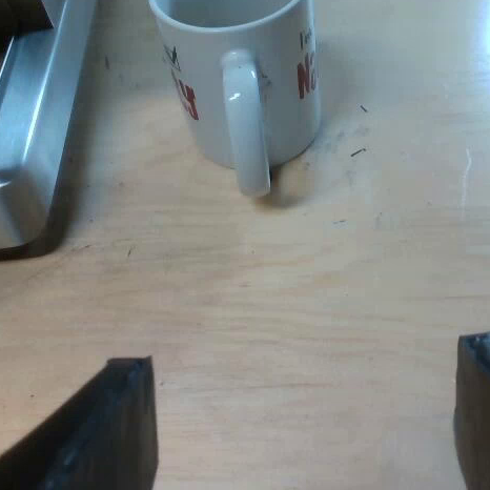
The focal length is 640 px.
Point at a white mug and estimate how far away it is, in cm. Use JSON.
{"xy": [244, 69], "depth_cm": 29.6}
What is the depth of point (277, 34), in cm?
30.3
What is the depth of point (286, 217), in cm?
34.7
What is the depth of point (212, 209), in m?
0.355
